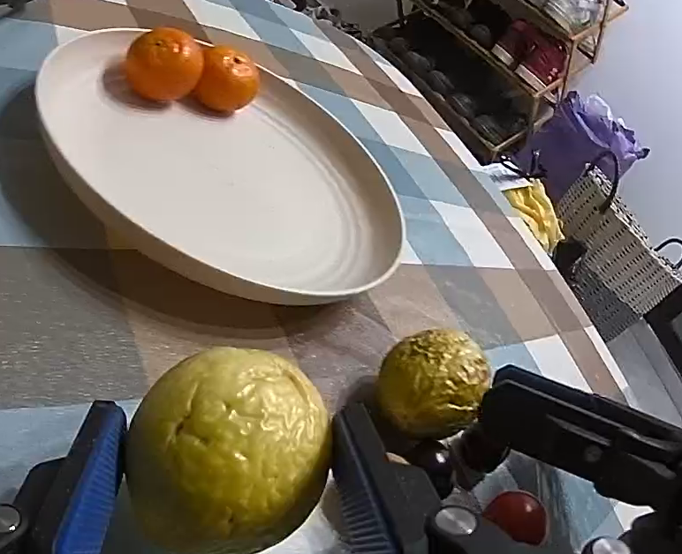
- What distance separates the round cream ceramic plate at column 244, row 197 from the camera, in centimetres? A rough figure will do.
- The round cream ceramic plate at column 244, row 197 sits about 26 cm away.
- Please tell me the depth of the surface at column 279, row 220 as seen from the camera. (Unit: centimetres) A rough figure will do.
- Maybe 27 cm.
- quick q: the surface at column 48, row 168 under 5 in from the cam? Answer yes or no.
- No
